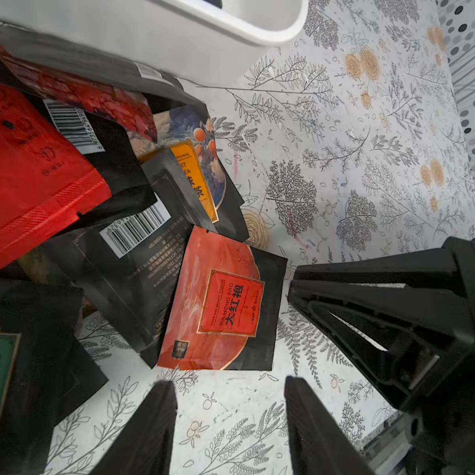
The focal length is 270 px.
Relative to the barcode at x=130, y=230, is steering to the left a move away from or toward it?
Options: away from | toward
toward
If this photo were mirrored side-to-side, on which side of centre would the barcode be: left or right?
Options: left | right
right
